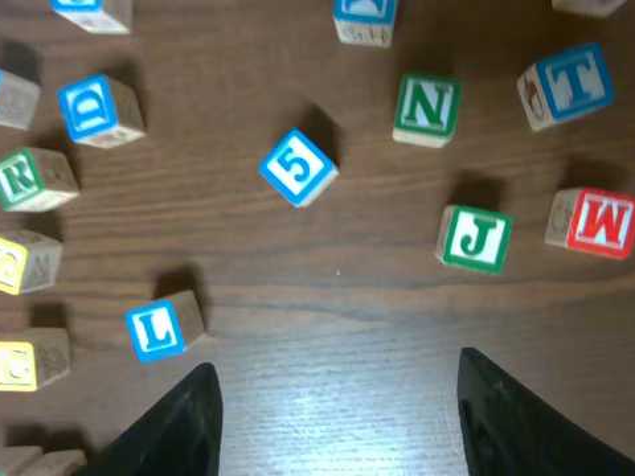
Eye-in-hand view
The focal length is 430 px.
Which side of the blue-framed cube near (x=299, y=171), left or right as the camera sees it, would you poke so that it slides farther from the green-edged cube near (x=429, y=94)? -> right
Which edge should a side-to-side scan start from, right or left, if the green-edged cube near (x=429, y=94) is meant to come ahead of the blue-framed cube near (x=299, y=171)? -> right
